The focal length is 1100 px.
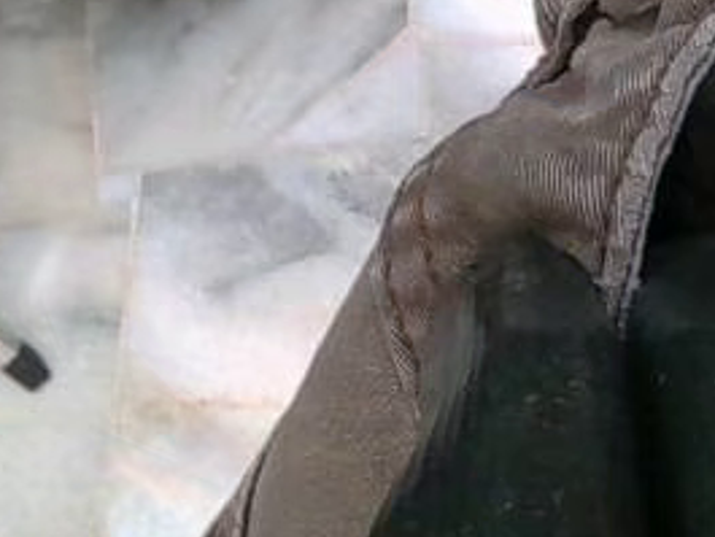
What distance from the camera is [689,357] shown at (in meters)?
0.069

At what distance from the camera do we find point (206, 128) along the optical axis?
0.946 metres

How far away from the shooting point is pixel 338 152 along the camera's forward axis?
2.948ft

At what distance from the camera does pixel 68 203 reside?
96.7 cm

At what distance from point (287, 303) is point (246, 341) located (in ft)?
0.139

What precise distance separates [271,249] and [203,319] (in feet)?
0.249

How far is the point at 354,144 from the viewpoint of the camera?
0.897 metres

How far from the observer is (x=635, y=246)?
0.084 m

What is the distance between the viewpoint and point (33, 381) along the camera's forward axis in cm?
91.4

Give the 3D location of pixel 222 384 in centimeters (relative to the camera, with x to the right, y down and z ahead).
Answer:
(-10.1, 8.9, 86.6)

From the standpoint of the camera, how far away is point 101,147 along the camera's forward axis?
3.200 feet

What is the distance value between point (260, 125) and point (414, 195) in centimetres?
82.0

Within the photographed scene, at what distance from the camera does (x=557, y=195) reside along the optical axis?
9.3 centimetres

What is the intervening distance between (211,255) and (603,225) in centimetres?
82.9

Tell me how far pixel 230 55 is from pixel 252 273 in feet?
0.672

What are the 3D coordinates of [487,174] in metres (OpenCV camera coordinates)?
(0.013, -0.009, 0.105)

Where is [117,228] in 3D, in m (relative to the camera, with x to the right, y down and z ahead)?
(-0.196, -0.035, 0.943)

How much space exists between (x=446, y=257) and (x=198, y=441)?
76.6 cm
